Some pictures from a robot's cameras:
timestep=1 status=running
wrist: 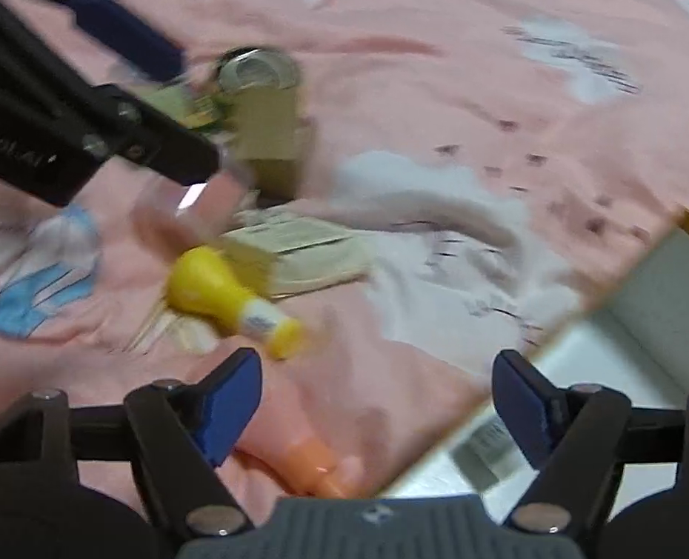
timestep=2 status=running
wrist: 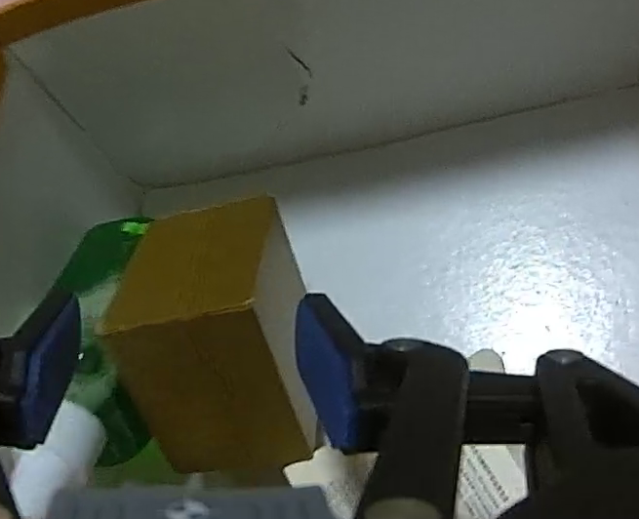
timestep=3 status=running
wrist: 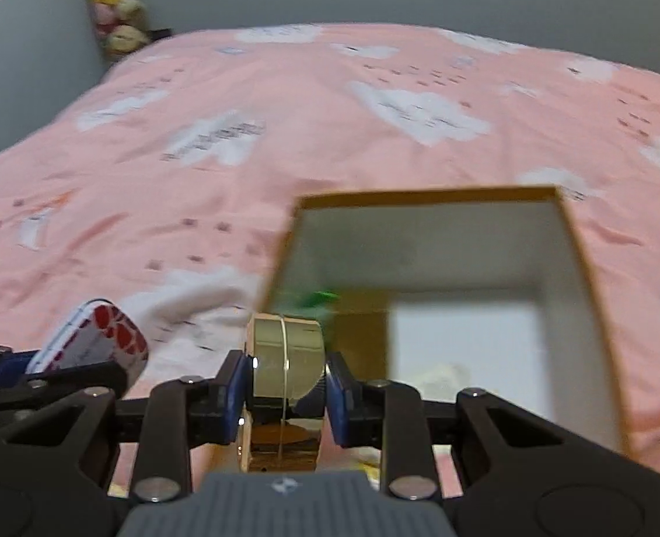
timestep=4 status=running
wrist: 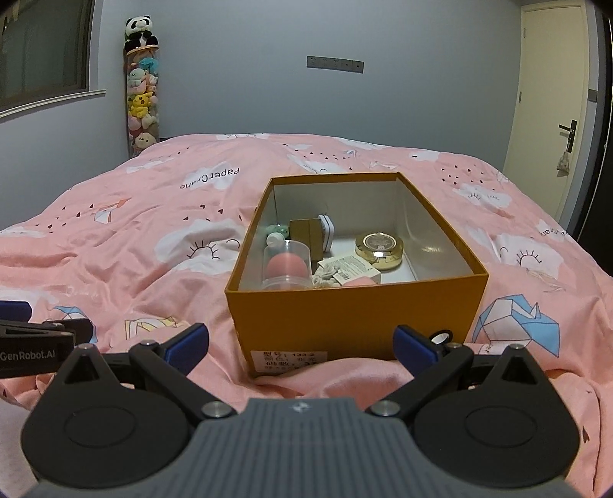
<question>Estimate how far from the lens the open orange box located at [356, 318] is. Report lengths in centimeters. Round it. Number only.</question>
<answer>22</answer>
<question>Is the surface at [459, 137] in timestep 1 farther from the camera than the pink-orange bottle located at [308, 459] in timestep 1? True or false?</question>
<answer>True.</answer>
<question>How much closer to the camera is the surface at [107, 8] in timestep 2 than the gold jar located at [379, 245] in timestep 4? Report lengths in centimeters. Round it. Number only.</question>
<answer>22</answer>
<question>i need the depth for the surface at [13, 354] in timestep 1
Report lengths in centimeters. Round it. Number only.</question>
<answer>26</answer>
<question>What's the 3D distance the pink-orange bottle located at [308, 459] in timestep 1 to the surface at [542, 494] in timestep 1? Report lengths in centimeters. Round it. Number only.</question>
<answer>20</answer>
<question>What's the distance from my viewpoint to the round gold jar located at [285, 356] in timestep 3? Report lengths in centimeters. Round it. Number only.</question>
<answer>14</answer>
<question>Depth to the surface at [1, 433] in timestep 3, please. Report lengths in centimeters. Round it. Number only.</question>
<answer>6</answer>
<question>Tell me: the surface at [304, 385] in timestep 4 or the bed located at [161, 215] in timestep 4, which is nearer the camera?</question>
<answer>surface at [304, 385] in timestep 4</answer>
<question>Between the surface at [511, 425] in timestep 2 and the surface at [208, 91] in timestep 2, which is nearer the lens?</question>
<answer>surface at [511, 425] in timestep 2</answer>
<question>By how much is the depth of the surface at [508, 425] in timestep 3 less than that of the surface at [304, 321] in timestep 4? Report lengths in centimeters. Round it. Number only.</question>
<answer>14</answer>
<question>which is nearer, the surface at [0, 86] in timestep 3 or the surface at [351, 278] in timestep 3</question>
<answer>surface at [351, 278] in timestep 3</answer>
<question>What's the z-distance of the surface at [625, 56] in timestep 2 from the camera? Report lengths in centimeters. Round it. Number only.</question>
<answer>24</answer>
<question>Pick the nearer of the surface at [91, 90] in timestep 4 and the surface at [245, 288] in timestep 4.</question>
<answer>surface at [245, 288] in timestep 4</answer>
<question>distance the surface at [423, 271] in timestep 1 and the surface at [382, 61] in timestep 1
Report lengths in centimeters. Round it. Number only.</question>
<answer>19</answer>
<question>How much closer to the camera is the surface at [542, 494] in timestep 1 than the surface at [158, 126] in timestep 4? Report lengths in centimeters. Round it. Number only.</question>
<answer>191</answer>
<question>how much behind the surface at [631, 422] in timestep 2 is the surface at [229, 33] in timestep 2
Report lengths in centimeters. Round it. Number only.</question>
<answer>13</answer>
